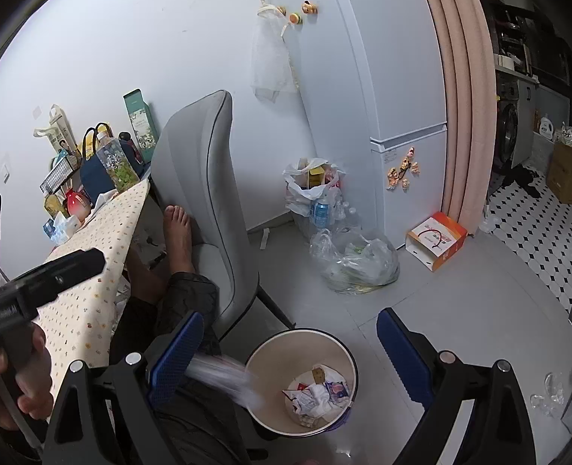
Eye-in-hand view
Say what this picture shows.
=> It shows a gripper's view of a home interior with a round tub on a grey floor, a grey chair beside a cluttered table, and a fridge with plastic bags on the floor next to it.
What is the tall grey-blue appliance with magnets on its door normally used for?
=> Keeping food cold
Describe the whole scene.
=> A room with a grey floor has a cluttered table and a grey high-backed chair on the left, with a person's bare foot resting on the chair. A round tub holding some crumpled items sits on the floor near the middle, and plastic bags and an orange and white box are near a tall fridge. An open doorway on the right leads to an area with a dotted black and white floor, and dark gripper parts show along the bottom and left edges.
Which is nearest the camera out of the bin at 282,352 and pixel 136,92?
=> The bin at 282,352, it seems.
